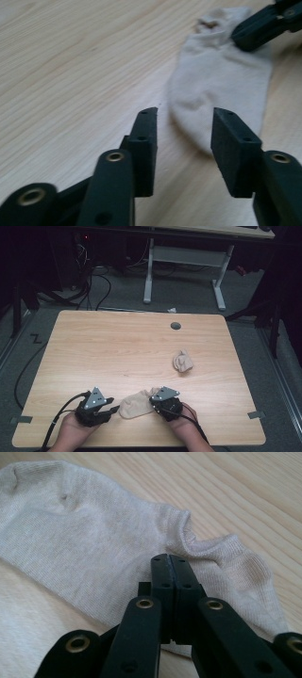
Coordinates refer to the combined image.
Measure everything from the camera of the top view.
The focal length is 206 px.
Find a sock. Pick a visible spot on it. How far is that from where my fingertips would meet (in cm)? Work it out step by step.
Where the fingertips would meet: at (182, 126), depth ≈ 11.4 cm
Sock: at (220, 80), depth ≈ 17.5 cm
Forward = object depth - fingertip depth = 17.5 - 11.4 = 6.1 cm
Right of the fingertips ≈ 3.7 cm
Down from the fingertips ≈ -3.5 cm
Straight-line distance = sqrt(forward^2 + right^2 + down^2) = sqrt(6.1^2 + 3.7^2 + (-3.5)^2) = 7.9 cm
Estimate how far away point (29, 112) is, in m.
0.158
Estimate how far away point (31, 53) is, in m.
0.193
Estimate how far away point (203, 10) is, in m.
0.237
